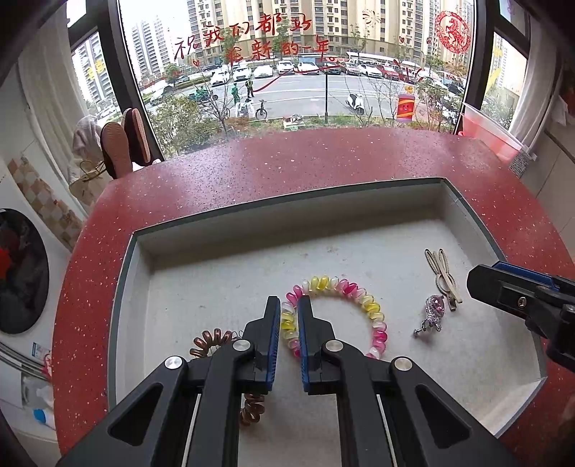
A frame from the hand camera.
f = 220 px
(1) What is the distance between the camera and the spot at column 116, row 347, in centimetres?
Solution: Roughly 10.0 cm from the viewpoint.
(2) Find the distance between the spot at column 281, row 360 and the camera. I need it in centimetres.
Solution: Depth: 12.2 cm.
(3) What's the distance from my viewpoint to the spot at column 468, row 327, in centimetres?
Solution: Somewhere near 11.9 cm.
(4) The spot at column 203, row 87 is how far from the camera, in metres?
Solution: Somewhere near 0.719 m.
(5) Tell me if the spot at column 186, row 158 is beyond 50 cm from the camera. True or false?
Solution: false
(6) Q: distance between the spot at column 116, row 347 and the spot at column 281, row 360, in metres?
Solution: Looks like 0.111 m.
